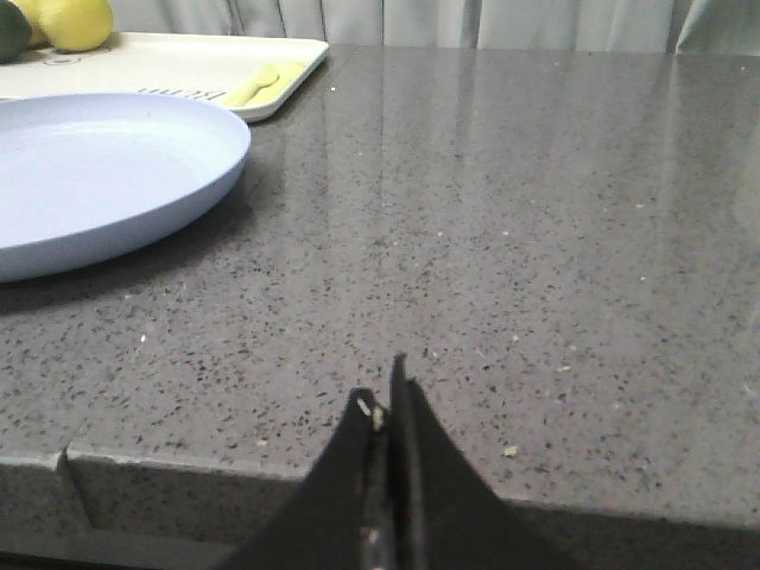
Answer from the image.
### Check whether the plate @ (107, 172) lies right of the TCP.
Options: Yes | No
No

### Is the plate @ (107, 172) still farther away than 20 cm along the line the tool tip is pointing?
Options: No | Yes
Yes

